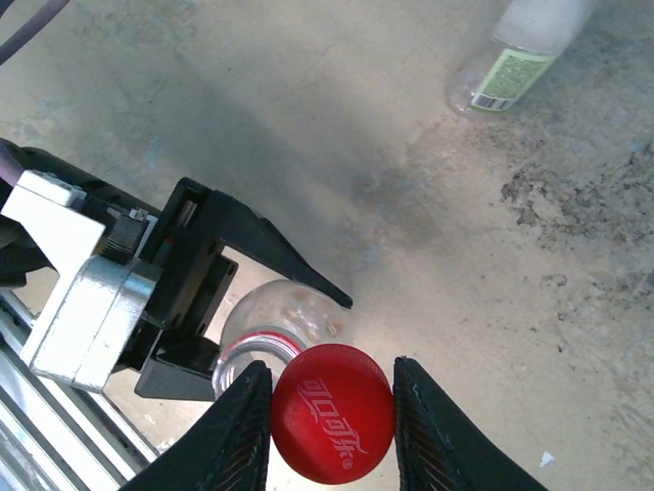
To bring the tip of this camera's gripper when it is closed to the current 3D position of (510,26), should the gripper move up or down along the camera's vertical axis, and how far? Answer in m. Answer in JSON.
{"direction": "up", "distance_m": 0.165}

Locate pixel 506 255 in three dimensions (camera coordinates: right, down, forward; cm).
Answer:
(15.8, 1.1, 35.3)

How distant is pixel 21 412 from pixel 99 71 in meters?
0.331

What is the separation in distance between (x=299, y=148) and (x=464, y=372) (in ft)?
0.812

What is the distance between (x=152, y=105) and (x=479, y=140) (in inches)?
12.22

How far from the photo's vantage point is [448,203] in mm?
360

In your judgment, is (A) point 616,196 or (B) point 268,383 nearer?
(B) point 268,383

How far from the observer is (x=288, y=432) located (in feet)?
0.300

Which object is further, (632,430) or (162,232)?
(632,430)

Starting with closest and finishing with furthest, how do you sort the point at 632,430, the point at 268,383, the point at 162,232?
the point at 268,383, the point at 162,232, the point at 632,430

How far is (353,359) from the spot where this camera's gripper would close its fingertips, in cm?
0.7

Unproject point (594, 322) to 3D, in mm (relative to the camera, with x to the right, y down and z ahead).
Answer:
(231, 69, 343)

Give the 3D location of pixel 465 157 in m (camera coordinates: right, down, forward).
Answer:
(0.126, -0.078, 0.363)

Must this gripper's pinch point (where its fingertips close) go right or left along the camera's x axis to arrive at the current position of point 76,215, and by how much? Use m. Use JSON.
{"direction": "left", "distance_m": 0.085}

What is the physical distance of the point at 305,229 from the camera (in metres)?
0.364

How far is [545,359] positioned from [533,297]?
0.054m

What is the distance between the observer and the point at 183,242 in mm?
190

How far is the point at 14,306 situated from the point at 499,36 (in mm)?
468

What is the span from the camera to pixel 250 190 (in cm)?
37.1

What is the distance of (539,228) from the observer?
353mm

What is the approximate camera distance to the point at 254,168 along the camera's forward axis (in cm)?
37.2

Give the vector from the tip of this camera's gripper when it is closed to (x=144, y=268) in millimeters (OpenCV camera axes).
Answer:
(-66, -24, 45)

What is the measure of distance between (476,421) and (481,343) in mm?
67

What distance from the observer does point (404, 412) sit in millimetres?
84

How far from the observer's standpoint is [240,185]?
371 millimetres

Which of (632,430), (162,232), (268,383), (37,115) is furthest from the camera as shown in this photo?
(37,115)
